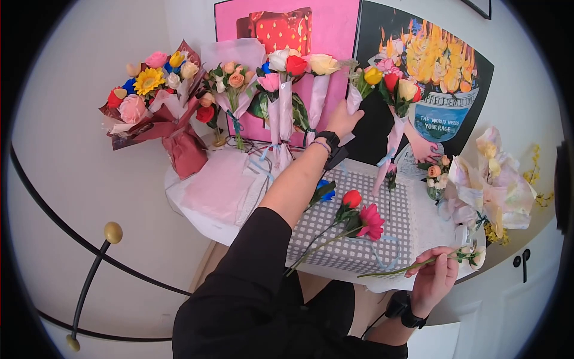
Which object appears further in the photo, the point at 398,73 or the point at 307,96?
the point at 307,96

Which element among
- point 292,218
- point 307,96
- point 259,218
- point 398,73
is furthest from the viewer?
point 307,96

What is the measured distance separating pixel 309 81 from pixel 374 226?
461mm

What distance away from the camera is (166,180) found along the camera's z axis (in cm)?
59.9

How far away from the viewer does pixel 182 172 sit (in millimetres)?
599

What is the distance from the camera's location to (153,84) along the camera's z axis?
331mm

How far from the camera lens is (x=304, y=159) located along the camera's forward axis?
13.81 inches

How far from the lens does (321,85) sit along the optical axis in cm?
43.0

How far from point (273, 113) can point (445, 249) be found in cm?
53.1

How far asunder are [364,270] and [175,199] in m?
0.652

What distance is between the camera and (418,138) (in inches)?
19.29

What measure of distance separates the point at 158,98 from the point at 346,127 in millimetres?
469

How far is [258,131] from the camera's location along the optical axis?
69.1 cm

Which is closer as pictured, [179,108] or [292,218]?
[292,218]

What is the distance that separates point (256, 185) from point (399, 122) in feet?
1.528

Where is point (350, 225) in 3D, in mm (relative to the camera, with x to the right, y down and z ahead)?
(164, 99, 464)

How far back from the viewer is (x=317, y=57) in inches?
13.88

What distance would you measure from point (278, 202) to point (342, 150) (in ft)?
0.726

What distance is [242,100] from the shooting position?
0.549 meters

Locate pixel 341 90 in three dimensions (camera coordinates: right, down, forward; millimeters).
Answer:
(158, -295, 481)

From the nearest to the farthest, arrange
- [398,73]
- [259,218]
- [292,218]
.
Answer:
[259,218], [292,218], [398,73]

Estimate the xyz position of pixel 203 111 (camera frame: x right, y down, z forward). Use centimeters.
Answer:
(-28.5, -25.8, 52.8)

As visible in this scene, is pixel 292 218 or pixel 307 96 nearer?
pixel 292 218
